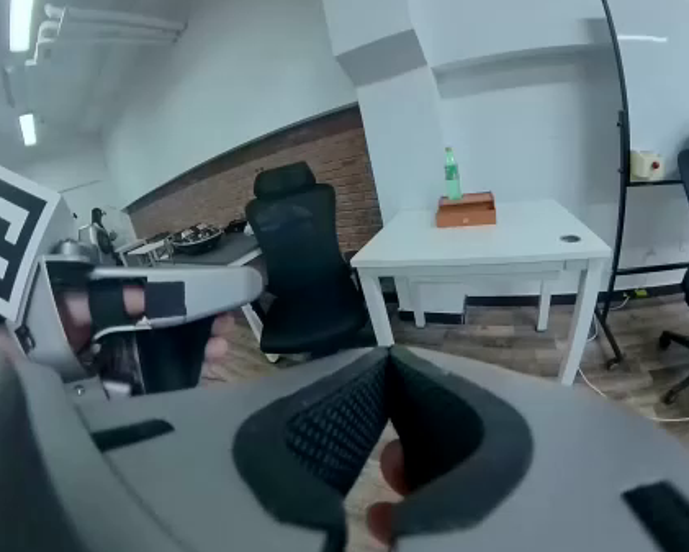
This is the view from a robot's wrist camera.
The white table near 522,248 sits 1.9 ft from the camera.
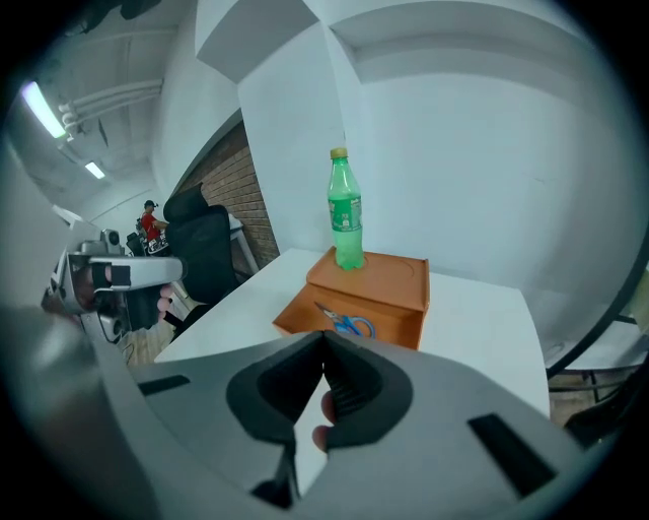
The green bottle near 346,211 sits 0.8 ft from the camera.
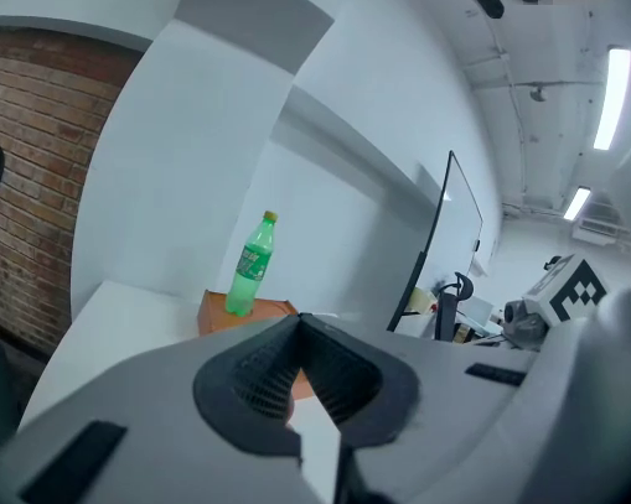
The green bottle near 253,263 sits 1.2 ft from the camera.
